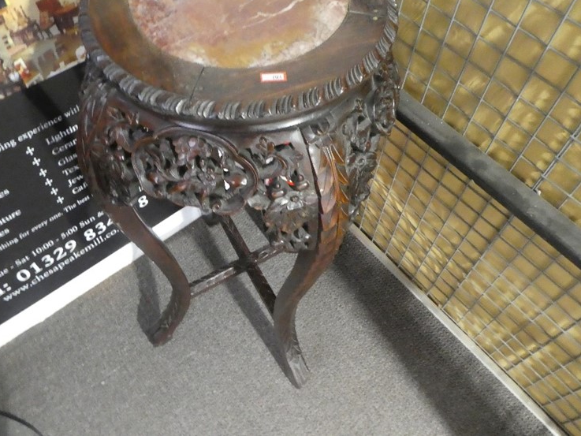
How far away from the viewer does the carved hardwood stand sit?
=> 95.9 centimetres
How far away from the viewer does the carved wooden rim sit?
=> 94.8 centimetres
How far away from the viewer does the carved leg at <313, 258> sit?
=> 113.7 centimetres
How far away from the viewer does the marble inset sit?
=> 104.9 centimetres
How far away from the viewer does the spot at <366, 353> sit?
=> 162.7 centimetres
How far away from the viewer does the spot at <280, 48> sit?
=> 101.2 centimetres
Range to the spot at <47, 241>?
=> 153.9 centimetres
